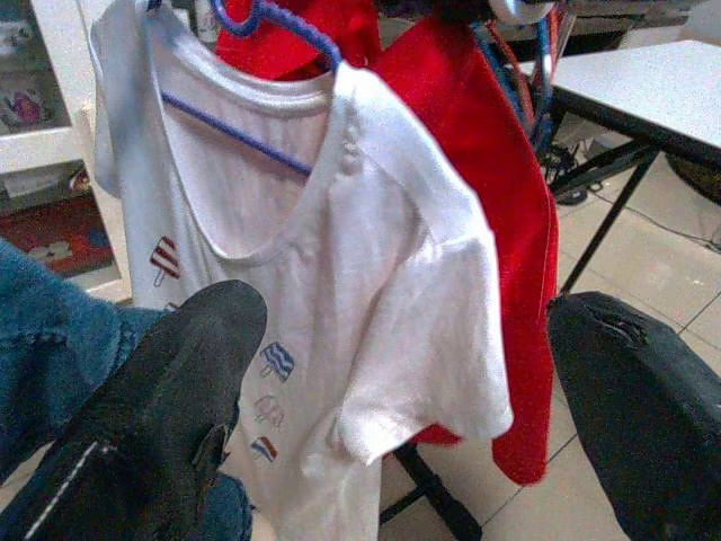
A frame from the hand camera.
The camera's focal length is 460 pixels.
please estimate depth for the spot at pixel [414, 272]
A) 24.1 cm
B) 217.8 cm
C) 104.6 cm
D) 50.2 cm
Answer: A
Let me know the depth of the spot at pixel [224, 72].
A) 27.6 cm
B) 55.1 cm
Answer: A
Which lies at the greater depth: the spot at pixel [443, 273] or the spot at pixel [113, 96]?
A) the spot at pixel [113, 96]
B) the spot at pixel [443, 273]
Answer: A
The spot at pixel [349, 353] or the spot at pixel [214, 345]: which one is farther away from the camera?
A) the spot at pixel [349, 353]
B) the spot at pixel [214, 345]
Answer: A
